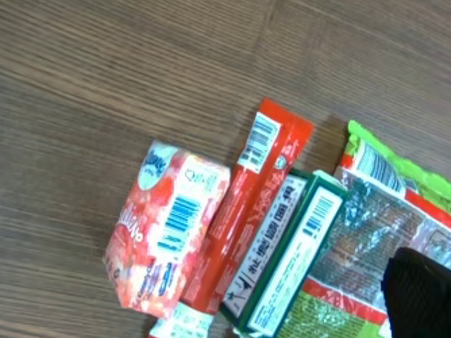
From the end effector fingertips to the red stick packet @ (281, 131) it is 0.173 meters.
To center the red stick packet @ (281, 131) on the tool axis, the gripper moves 0.065 meters to the right and 0.046 meters down.
